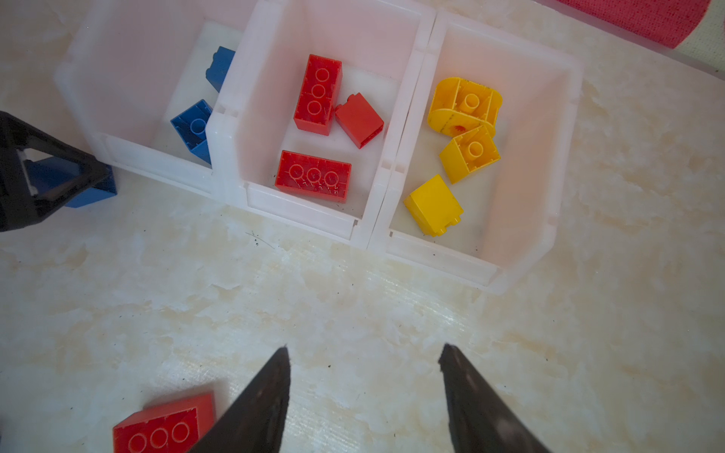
Question: As the wrist camera sees it, which direction, left or right, brings the gripper toward contact with the four-stud yellow brick at (469, 153)? Answer in JSON.
Answer: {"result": "right"}

Question: If you stood facing the lens, would the four-stud yellow brick at (469, 153) be on your right compared to the glossy red square plastic brick at (315, 176)? Answer in JSON.
Answer: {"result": "no"}

Question: Sweeping the yellow lego at (431, 203) farther from the glossy red square plastic brick at (315, 176): fingers go on which side of the yellow lego at (431, 203), right or left, in the camera view? Answer in JSON.
Answer: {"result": "left"}

